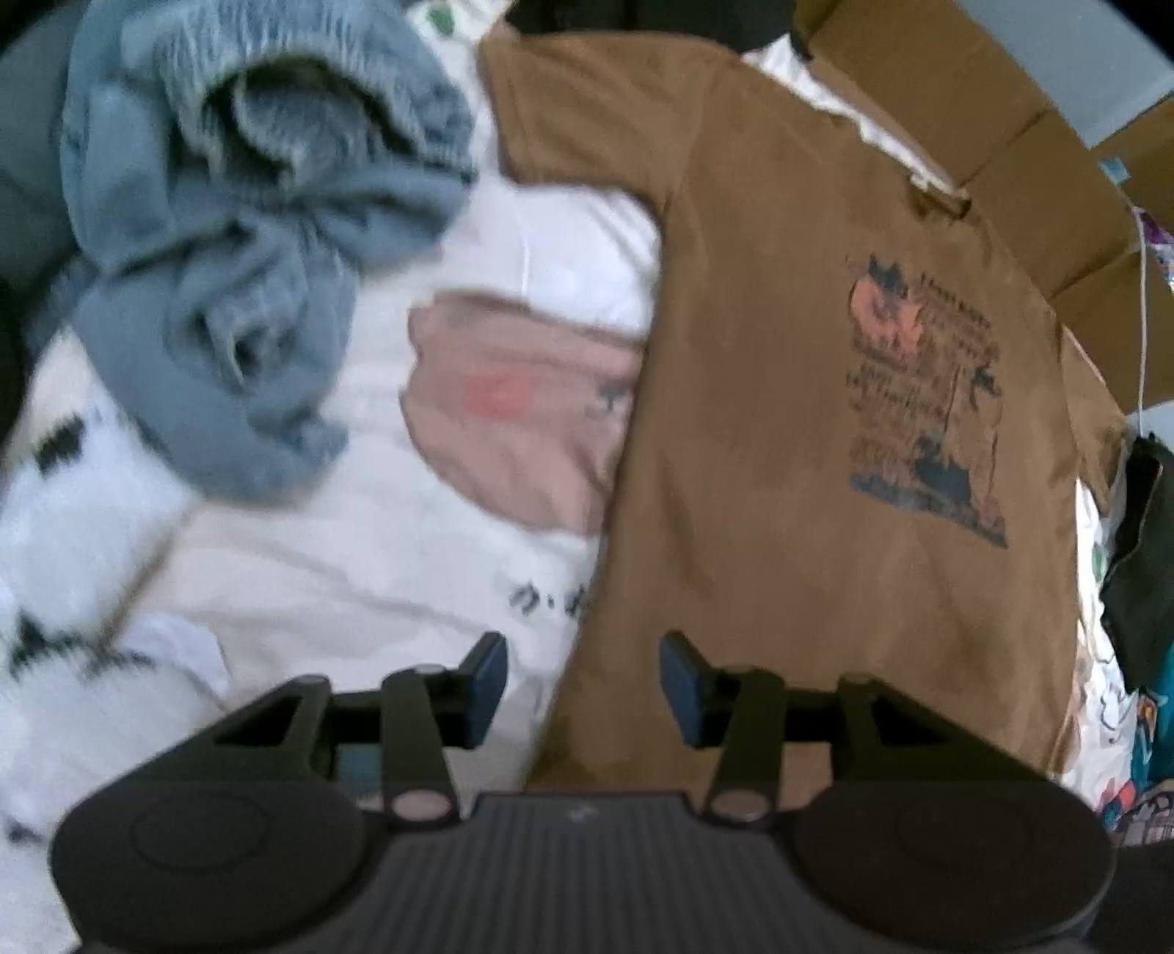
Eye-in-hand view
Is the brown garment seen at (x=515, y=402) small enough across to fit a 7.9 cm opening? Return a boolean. False
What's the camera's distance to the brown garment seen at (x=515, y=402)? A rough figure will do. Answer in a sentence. The brown garment seen at (x=515, y=402) lies at roughly 28 cm from the camera.
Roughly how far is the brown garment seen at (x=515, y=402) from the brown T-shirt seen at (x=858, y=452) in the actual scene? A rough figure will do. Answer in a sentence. The estimated distance from the brown T-shirt seen at (x=858, y=452) to the brown garment seen at (x=515, y=402) is 23 cm.
